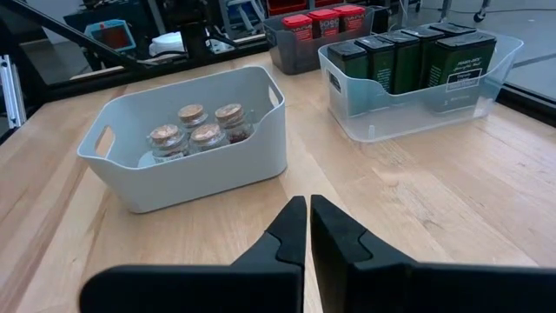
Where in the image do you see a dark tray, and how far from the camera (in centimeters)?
(295, 56), 51.3 centimeters

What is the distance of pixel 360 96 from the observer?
0.958 feet

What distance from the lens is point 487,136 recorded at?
30.5cm

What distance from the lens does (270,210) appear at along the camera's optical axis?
0.265 meters

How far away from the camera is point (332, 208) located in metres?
0.091

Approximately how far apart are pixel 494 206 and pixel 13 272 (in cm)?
42.3

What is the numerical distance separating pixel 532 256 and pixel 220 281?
25.0 cm

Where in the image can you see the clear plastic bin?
(417, 113)

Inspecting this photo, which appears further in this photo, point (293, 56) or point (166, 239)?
point (293, 56)

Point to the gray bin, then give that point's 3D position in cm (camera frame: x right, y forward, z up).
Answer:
[200,177], at (-7.7, 27.1, -1.9)

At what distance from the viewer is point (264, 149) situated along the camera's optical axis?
27.2cm

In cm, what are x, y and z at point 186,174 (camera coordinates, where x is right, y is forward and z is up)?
(-8.8, 26.3, -1.6)

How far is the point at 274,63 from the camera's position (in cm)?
58.3

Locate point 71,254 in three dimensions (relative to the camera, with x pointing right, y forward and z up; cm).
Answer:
(-19.3, 25.7, -8.9)

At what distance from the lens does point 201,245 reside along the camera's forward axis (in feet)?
0.800

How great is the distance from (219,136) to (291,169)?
0.086 meters

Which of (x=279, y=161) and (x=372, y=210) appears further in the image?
(x=279, y=161)

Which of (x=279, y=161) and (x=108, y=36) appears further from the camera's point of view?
(x=108, y=36)

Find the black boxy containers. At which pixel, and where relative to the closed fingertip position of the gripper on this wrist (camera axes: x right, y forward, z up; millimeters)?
[408, 56], offset (146, 231, 141)

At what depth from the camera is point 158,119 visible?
0.361 m

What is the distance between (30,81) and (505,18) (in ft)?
13.514
